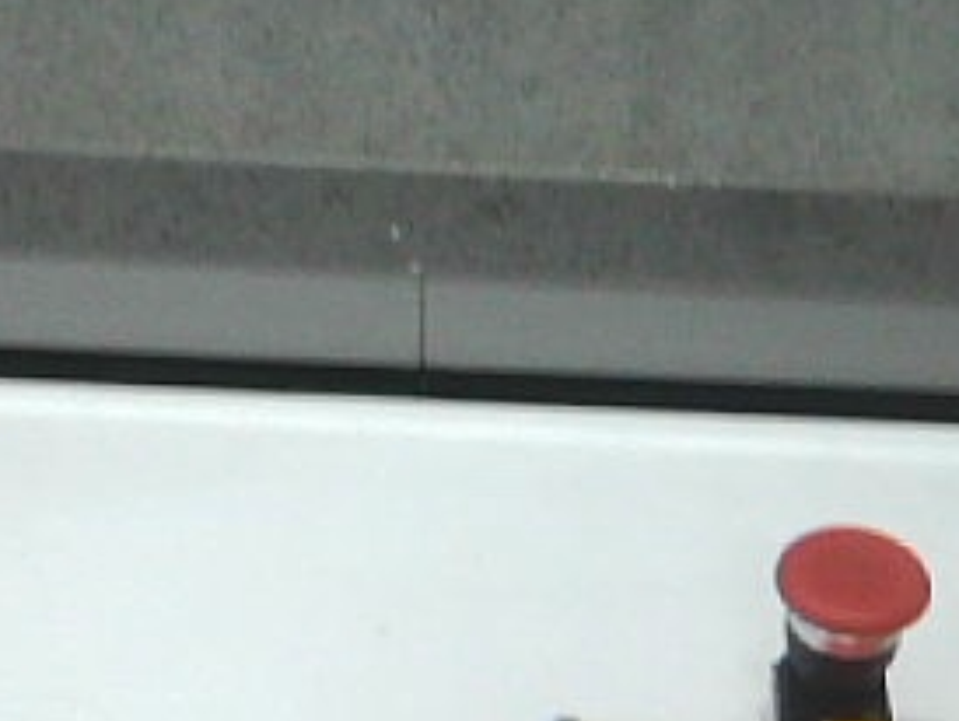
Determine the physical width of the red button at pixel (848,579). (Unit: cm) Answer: roughly 3.7 cm
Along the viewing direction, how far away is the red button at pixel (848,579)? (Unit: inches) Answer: Maybe 16.7 in.
